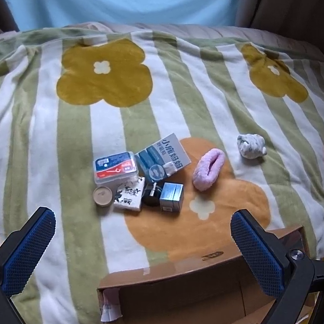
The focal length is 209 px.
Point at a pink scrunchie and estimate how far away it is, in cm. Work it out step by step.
Pixel: (208, 169)
Edge pixels: (197, 189), (218, 148)
Apparent span = √((218 - 197)² + (189 - 148)²) = 46 px
True span ≈ 8.8 cm
Depth = focal length · true span / apparent span = 209 · 8.8 / 46 = 40.0 cm
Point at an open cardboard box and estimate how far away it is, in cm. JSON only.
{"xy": [211, 295], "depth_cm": 28.1}
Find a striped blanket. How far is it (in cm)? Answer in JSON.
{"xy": [42, 132], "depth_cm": 40.4}
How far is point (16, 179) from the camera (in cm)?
33.7
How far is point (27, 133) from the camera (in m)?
0.40
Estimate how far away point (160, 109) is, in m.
0.47
